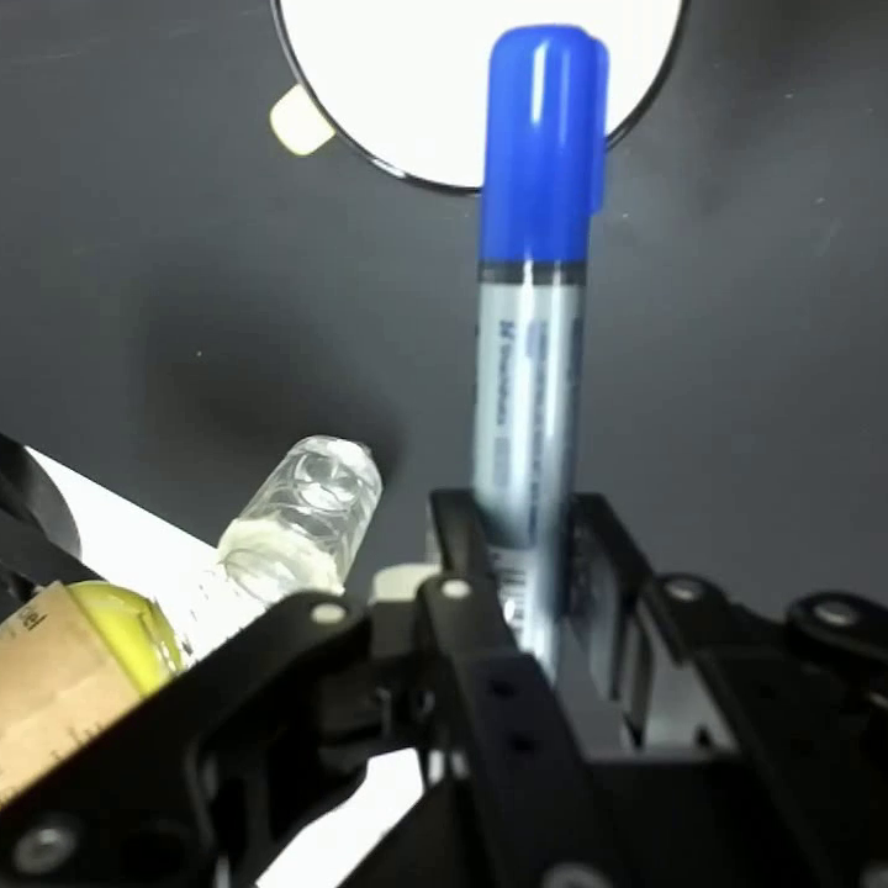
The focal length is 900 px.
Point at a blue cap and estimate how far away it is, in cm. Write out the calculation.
Pixel: (550, 59)
Endpoints: (486, 140), (603, 148)
Apparent size = sqrt((603 - 486)^2 + (148 - 140)^2) = 117 px
Actual size: about 1.9 cm
Depth = focal length * actual size / apparent size = 900 * 1.9 / 117 = 14.6 cm
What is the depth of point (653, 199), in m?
0.300
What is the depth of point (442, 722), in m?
0.101
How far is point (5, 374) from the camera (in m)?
0.474
